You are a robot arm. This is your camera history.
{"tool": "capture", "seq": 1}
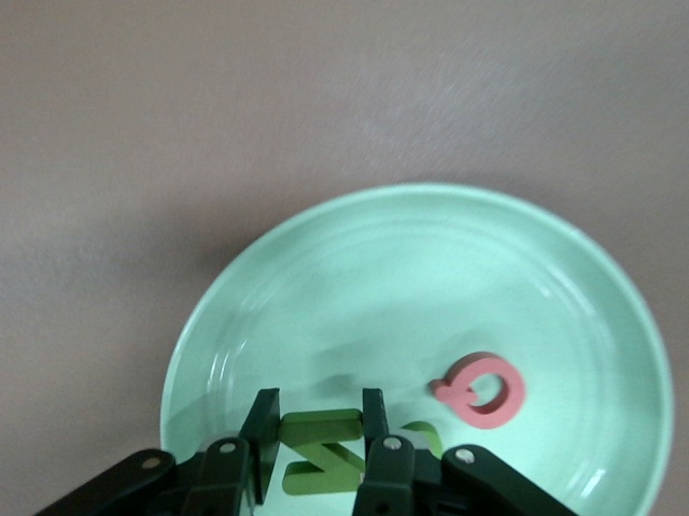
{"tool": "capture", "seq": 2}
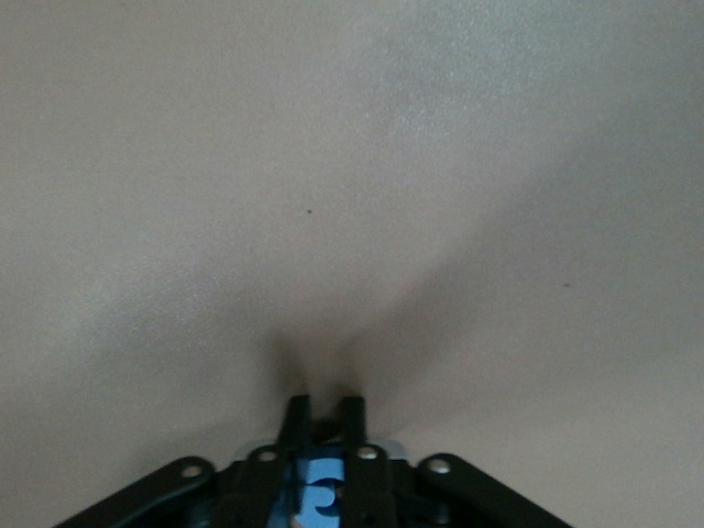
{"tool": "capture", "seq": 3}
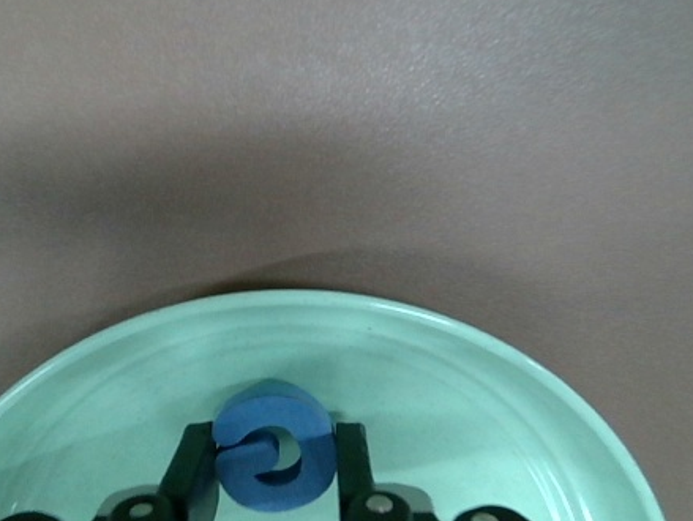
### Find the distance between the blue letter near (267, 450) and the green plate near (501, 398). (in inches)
2.5

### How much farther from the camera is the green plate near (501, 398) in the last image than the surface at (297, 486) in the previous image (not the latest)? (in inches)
1.2

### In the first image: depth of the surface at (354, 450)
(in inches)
7.0

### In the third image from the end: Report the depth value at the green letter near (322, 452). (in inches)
6.0

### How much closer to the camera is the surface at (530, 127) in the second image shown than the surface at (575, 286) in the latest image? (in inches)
1.0

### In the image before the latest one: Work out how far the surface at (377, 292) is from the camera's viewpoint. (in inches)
6.0

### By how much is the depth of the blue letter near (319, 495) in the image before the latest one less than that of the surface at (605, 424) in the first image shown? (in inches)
1.1

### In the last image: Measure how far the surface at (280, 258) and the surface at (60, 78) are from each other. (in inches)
2.8

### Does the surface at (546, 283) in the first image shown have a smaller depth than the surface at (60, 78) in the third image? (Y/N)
N.

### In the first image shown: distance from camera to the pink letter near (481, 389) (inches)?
7.0

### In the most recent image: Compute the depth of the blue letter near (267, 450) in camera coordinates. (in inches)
5.9

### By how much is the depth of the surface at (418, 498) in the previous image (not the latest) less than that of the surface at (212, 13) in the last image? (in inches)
1.6

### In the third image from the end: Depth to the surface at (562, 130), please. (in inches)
6.5

